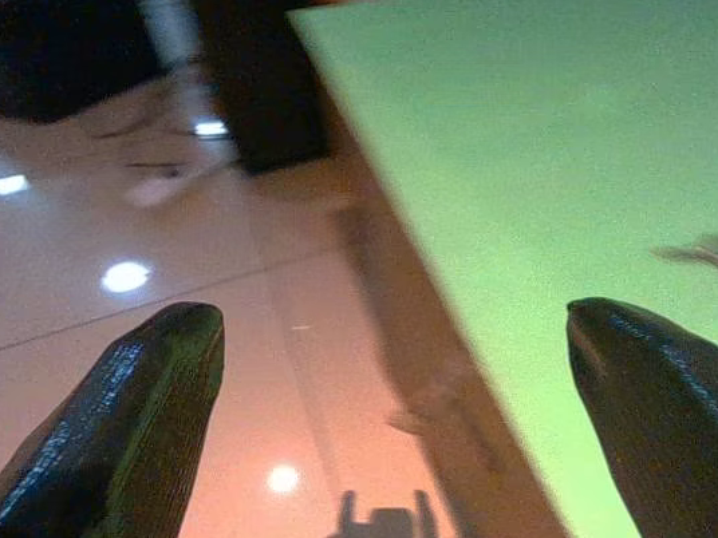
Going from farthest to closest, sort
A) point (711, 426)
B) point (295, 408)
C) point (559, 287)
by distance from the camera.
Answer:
point (295, 408) → point (559, 287) → point (711, 426)

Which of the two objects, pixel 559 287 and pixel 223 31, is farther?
pixel 223 31

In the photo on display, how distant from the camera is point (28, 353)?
87.5 cm

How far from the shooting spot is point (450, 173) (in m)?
0.363

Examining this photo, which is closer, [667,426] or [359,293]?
[667,426]

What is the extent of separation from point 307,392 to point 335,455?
10.3cm

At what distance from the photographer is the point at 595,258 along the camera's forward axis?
311mm

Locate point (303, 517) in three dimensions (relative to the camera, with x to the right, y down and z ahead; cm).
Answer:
(-7.3, 32.7, 70.8)

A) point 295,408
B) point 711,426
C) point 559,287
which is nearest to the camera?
point 711,426

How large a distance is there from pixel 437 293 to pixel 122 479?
25.9cm

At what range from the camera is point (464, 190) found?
0.352m

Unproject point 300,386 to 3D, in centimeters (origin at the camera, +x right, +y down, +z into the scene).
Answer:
(-8.7, 17.7, 81.7)

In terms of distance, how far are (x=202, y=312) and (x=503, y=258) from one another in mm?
249

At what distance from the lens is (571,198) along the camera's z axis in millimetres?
343

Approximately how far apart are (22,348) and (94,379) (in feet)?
3.185

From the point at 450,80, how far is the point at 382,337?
49.7cm

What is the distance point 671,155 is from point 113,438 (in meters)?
0.393

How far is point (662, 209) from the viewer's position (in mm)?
331

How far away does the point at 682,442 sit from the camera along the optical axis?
0.228 feet

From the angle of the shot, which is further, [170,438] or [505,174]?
[505,174]

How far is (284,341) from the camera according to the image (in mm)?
862

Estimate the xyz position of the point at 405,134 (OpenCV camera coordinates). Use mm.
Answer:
(33, -96, 391)

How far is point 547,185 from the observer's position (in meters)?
0.352
